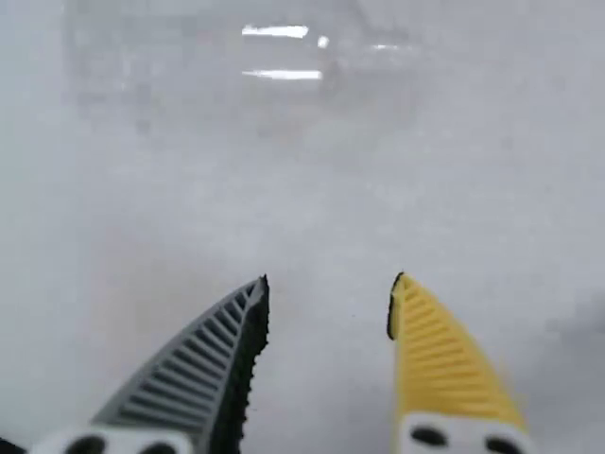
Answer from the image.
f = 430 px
Find the distance between pixel (134, 140) and the camera. -> Estimated at 192 mm.
Can you tell how far pixel (274, 235) is from the camera? -> Looks like 200 mm.
Pixel (212, 224) is how far from the camera? -> I'd say 203 mm.
Is it more than 300 mm from the camera to pixel (527, 340)? Return a boolean. -> false
How far away from the viewer does pixel (147, 82) sit? -> Estimated at 182 mm.
